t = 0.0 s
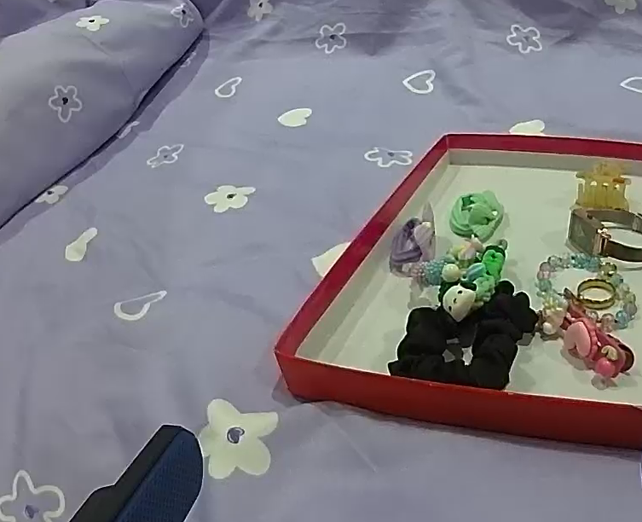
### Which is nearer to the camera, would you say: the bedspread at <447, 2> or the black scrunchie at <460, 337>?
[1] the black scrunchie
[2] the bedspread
[1] the black scrunchie

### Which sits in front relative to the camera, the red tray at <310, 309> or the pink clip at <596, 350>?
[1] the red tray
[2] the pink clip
[2] the pink clip

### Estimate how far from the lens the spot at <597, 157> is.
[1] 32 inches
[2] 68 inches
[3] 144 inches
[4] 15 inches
[4] 15 inches

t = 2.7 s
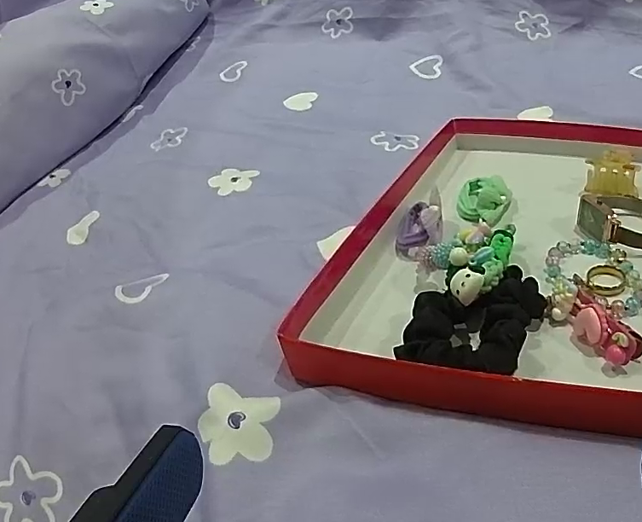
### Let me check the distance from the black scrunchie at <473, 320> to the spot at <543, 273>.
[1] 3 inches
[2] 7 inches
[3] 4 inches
[1] 3 inches

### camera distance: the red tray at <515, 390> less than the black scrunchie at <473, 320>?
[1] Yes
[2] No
[1] Yes

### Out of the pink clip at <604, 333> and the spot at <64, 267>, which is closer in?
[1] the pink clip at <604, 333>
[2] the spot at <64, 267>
[1] the pink clip at <604, 333>

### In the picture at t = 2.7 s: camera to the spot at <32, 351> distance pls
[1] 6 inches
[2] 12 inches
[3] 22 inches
[2] 12 inches

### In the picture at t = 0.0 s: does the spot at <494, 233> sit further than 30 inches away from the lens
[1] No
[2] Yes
[1] No

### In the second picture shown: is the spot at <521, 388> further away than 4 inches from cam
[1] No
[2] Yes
[2] Yes

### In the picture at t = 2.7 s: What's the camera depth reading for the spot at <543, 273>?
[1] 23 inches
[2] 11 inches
[2] 11 inches

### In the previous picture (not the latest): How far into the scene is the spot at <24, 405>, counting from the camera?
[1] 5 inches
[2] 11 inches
[2] 11 inches

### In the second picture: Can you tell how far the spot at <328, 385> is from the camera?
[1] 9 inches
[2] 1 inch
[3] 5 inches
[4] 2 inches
[1] 9 inches

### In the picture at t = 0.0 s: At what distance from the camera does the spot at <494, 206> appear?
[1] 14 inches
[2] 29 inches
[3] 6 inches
[1] 14 inches

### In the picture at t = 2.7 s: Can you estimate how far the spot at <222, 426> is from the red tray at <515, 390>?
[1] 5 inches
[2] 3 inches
[1] 5 inches

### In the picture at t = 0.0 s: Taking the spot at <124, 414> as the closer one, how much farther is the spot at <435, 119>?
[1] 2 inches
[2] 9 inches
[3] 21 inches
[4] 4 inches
[2] 9 inches

